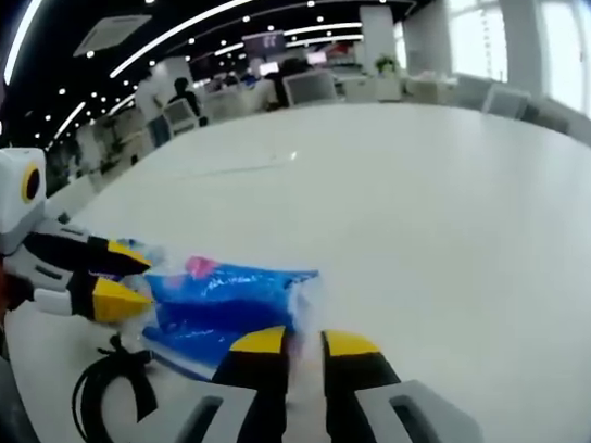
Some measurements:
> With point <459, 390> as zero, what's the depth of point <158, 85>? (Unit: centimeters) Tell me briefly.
Measured from the camera, point <158, 85> sits behind point <459, 390> by 258.3 cm.
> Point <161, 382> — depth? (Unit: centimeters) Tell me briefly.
Point <161, 382> appears at a camera distance of 12.0 cm.
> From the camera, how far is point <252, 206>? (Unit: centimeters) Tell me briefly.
The distance from the camera to point <252, 206> is 29.2 cm.
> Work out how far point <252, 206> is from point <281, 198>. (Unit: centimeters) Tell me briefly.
From point <252, 206> to point <281, 198> it is 3.9 cm.
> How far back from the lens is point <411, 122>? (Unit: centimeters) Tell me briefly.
Along the camera's viewing axis, point <411, 122> is 51.8 cm out.
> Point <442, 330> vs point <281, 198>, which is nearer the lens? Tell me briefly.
Out of point <442, 330> and point <281, 198>, closest to the camera is point <442, 330>.
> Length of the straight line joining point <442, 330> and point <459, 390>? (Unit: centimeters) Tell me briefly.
The Euclidean distance from point <442, 330> to point <459, 390> measures 4.6 cm.
